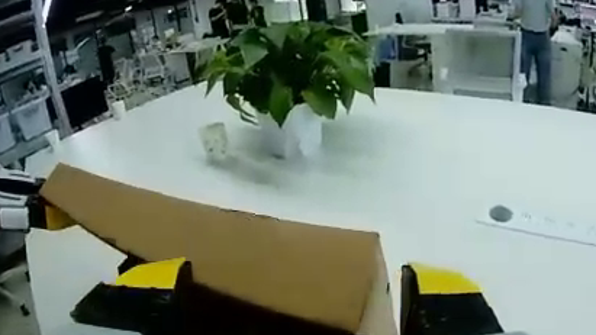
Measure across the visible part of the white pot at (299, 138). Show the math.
True span ≈ 14.1 cm
Opposite edges: (263, 140), (322, 125)
Apparent span = √((322 - 263)² + (140 - 125)²) = 61 px
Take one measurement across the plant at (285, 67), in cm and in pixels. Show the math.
True span ≈ 15.1 cm
Opposite edges: (280, 25), (291, 107)
Apparent span = √((291 - 280)² + (107 - 25)²) = 83 px
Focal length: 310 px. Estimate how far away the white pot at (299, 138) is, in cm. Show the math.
Distance from the camera = focal length × true span / apparent span = 310 × 14.1 / 61 = 71.7 cm
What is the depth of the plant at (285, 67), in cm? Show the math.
Distance from the camera = focal length × true span / apparent span = 310 × 15.1 / 83 = 56.4 cm
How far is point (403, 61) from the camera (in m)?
4.29
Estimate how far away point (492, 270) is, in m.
0.30
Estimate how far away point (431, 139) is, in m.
0.67
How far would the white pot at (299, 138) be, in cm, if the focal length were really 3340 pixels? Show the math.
Distance from the camera = focal length × true span / apparent span = 3340 × 14.1 / 61 = 772.0 cm
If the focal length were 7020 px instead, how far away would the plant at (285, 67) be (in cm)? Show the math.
Distance from the camera = focal length × true span / apparent span = 7020 × 15.1 / 83 = 1277.1 cm
